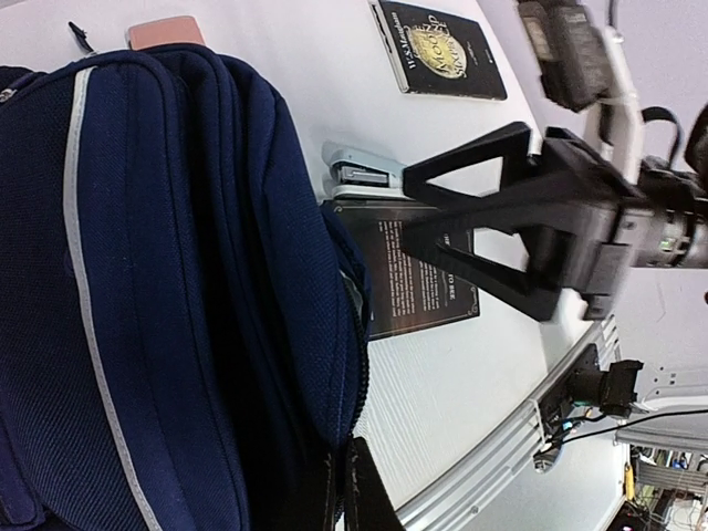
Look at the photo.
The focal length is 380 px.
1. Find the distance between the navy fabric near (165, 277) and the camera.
11.9 cm.
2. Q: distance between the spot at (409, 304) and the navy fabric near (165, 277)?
31.9 cm.
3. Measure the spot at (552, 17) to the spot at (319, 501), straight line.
16.8 cm.
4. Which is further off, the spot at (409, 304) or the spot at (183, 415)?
The spot at (409, 304).
